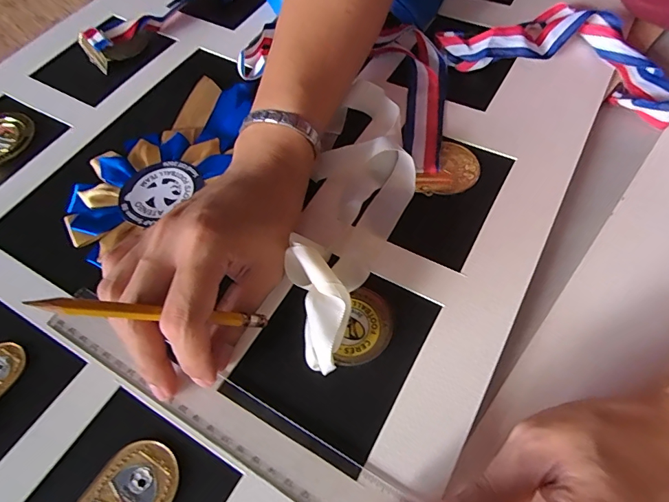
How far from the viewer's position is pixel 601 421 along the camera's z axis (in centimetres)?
18.0

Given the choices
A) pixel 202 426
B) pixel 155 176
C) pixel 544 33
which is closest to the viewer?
pixel 202 426

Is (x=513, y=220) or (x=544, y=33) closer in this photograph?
(x=513, y=220)

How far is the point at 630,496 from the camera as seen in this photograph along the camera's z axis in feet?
0.51

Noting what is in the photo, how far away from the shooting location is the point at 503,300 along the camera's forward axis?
25.1 centimetres

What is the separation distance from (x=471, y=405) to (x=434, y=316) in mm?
52

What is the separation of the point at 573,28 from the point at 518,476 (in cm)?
35.1

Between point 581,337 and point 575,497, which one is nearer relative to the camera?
point 575,497

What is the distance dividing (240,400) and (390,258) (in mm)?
122

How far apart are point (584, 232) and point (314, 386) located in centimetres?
21.0

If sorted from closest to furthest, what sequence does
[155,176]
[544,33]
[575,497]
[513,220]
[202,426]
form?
1. [575,497]
2. [202,426]
3. [513,220]
4. [155,176]
5. [544,33]

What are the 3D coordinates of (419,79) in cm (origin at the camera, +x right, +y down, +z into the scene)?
(7.2, -14.5, 35.6)

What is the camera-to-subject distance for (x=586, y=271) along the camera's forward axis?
0.898ft

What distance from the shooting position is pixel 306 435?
0.22 metres

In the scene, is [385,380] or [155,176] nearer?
[385,380]

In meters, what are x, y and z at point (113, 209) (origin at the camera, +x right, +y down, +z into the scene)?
(-0.157, -0.029, 0.300)

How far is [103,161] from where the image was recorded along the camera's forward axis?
317 mm

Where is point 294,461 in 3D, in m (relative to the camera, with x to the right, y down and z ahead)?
(-0.020, 0.106, 0.213)

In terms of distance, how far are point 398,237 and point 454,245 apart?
0.04 metres

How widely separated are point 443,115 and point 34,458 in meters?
0.34

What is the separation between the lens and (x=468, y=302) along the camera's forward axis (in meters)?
0.25

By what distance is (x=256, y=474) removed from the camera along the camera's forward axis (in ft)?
0.69

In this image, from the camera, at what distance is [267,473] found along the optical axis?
0.695ft
